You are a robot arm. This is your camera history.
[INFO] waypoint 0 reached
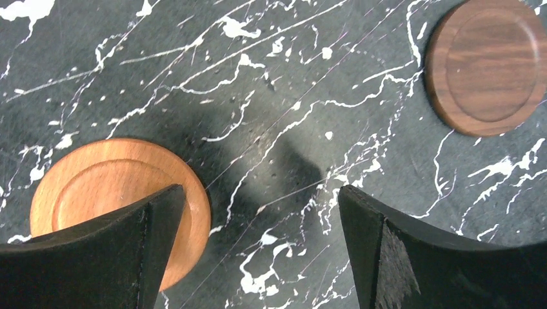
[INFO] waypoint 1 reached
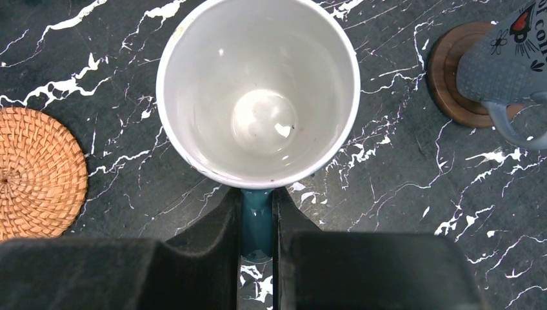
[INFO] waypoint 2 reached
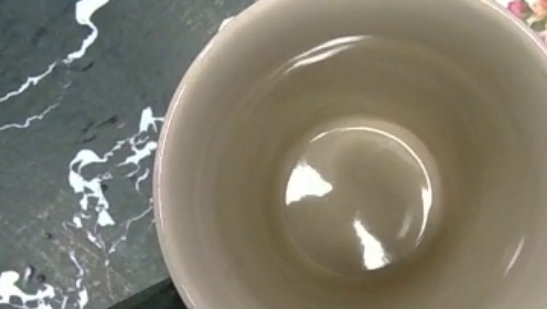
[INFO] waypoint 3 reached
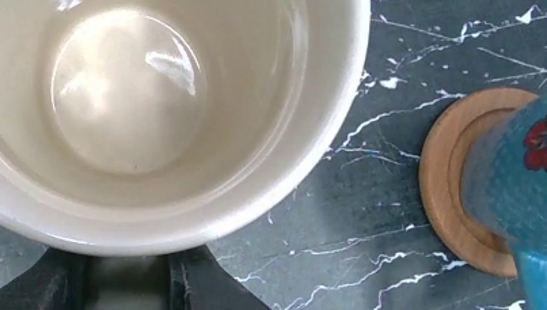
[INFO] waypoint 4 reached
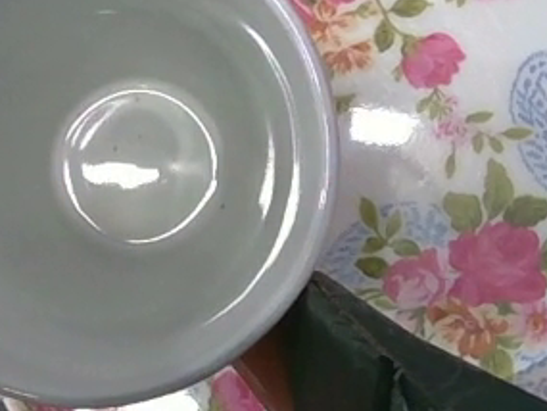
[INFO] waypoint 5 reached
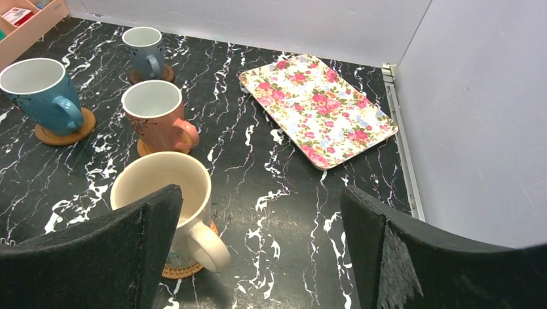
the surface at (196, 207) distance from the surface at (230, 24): 54.2 centimeters.
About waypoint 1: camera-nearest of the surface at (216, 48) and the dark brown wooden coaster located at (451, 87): The surface at (216, 48).
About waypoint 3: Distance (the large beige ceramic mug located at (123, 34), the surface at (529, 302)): 20.7 centimeters.
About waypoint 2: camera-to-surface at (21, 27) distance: 28.3 centimeters.
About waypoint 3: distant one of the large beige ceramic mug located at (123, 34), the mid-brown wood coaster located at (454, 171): The mid-brown wood coaster.
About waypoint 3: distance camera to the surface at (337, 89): 11.3 centimeters.
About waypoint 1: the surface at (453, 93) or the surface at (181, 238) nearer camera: The surface at (181, 238).
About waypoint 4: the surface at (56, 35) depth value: 14.2 centimeters.
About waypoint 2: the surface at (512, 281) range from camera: 12.8 centimeters.
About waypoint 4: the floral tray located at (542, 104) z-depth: 23.2 centimeters.
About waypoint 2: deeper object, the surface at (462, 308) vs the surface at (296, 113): The surface at (296, 113).
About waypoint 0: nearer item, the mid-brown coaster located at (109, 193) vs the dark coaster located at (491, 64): The mid-brown coaster.
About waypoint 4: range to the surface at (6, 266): 14.2 centimeters.
